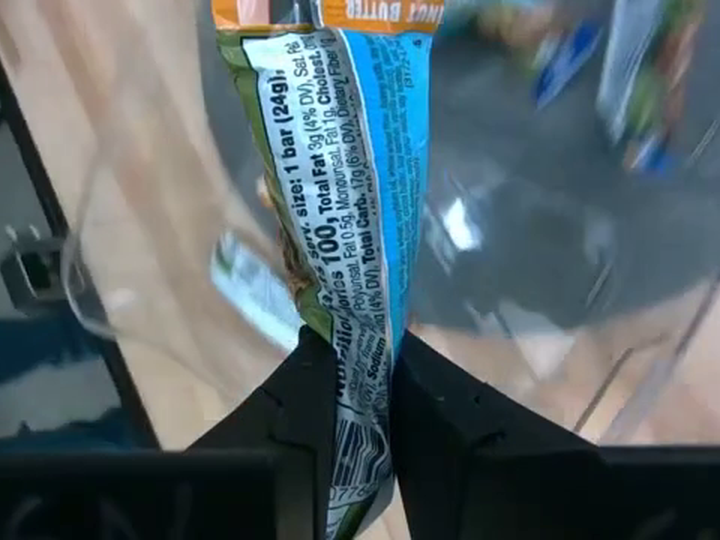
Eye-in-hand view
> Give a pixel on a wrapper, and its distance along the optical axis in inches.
(347,393), 3.4 in
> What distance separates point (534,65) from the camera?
about 9.8 in
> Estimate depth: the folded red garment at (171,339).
not found
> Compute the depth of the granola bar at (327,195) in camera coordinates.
about 3.2 in
